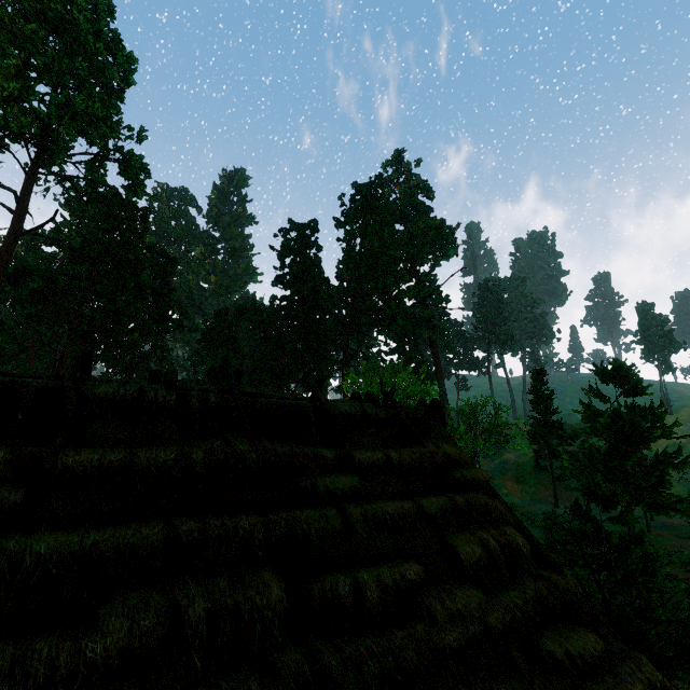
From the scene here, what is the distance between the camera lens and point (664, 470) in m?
23.4

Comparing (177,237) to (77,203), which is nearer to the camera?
(77,203)

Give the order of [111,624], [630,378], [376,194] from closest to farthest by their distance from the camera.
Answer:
[111,624], [630,378], [376,194]

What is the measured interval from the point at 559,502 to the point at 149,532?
51116 millimetres

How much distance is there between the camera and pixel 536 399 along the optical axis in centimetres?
4312

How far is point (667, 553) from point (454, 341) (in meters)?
49.1

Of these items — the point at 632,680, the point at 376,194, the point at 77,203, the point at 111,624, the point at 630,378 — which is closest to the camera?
the point at 111,624

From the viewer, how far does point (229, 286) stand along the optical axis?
7206cm

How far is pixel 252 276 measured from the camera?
76.4 meters

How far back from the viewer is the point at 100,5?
3394cm

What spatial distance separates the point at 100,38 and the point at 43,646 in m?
49.2

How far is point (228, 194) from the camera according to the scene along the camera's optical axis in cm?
7919

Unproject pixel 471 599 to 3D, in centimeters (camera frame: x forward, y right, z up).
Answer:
(444, 163, -328)

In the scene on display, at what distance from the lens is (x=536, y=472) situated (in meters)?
45.6

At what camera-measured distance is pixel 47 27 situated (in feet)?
107

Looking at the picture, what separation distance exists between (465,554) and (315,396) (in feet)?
12.7

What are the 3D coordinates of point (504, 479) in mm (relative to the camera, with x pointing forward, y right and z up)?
(45500, 20973, -17702)

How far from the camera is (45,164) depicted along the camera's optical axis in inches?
1141

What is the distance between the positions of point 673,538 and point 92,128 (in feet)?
207

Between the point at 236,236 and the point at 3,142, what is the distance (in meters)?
44.9

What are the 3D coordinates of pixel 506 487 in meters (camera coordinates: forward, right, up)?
(44.22, 20.66, -18.31)

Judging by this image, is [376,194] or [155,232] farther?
[155,232]

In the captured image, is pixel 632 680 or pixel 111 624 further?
pixel 632 680
